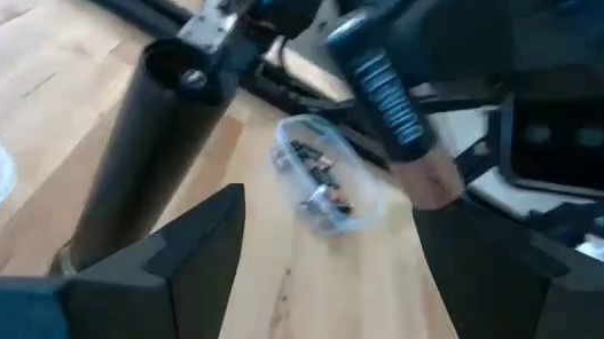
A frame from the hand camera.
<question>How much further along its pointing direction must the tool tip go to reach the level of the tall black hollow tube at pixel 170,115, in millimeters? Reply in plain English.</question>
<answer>The tall black hollow tube at pixel 170,115 is 34 millimeters ahead.</answer>
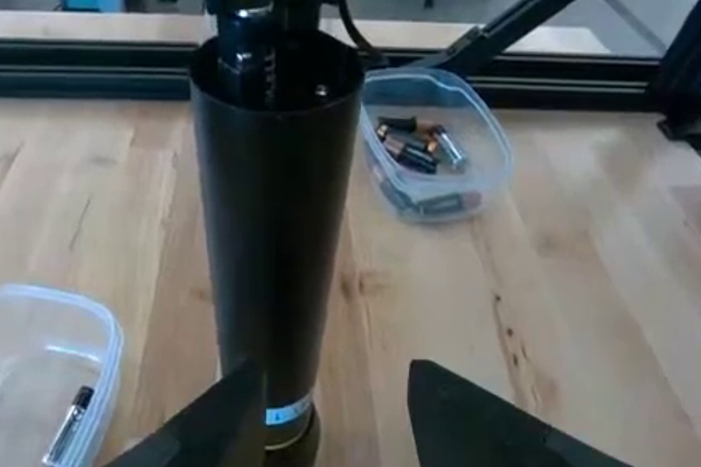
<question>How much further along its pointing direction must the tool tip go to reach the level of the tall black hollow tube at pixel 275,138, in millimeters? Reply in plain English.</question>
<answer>The tall black hollow tube at pixel 275,138 is 20 millimeters ahead.</answer>
